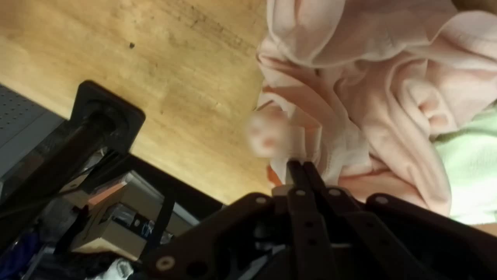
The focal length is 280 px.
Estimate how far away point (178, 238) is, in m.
0.096
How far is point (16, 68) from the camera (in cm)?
31.8
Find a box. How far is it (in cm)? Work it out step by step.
Position in the image: (116, 231)
Opposite edges: (105, 251), (135, 187)
Size in the image = √((135 - 105)² + (251 - 187)²) = 71 px
Actual size ≈ 22.6 cm
Distance from the camera = focal length × actual size / size in the image = 280 × 22.6 / 71 = 89.1 cm
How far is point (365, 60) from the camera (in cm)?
22.0
